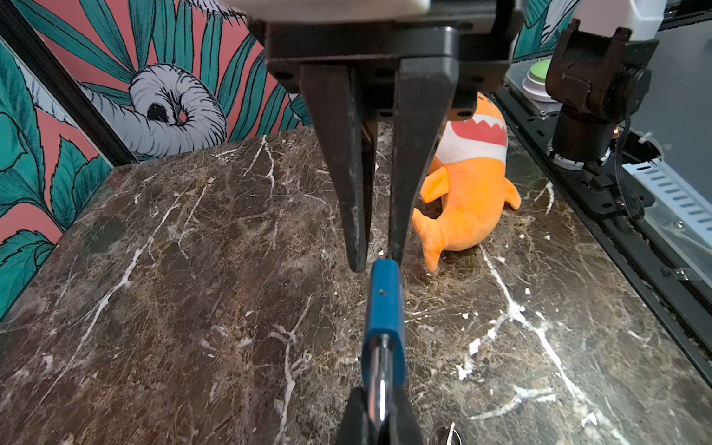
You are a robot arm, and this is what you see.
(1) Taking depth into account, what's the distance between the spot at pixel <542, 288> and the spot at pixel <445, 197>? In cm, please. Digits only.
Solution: 13.2
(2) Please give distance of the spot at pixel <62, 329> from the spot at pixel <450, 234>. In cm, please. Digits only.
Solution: 45.4
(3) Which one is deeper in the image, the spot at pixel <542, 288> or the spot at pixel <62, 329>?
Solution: spot at pixel <62, 329>
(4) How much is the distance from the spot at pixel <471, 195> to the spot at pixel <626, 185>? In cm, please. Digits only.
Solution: 19.3
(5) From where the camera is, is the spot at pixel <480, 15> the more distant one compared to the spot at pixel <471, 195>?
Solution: no
